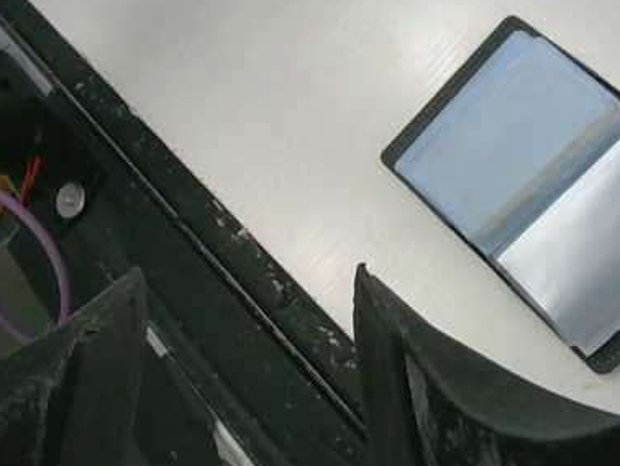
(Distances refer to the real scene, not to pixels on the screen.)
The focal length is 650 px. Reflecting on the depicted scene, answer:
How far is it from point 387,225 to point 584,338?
117 millimetres

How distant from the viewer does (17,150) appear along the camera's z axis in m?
0.488

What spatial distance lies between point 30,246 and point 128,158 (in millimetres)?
118

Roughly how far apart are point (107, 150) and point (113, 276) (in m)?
0.097

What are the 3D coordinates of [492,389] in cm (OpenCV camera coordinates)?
(2.3, 2.0, 8.4)

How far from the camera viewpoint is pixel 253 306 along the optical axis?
0.403 metres

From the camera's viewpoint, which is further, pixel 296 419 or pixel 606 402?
pixel 296 419

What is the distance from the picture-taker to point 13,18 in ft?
1.837

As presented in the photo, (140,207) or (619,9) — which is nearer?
(619,9)

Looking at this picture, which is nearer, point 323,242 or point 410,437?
point 410,437

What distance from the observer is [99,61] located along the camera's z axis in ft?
1.629

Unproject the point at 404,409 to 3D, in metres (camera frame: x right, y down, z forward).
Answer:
(0.014, 0.025, 0.095)

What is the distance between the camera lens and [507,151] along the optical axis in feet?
1.076

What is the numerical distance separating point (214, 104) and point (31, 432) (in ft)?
1.232

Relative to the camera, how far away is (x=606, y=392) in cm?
30.5

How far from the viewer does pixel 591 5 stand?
32.7 cm

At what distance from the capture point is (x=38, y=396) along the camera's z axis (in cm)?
8.1
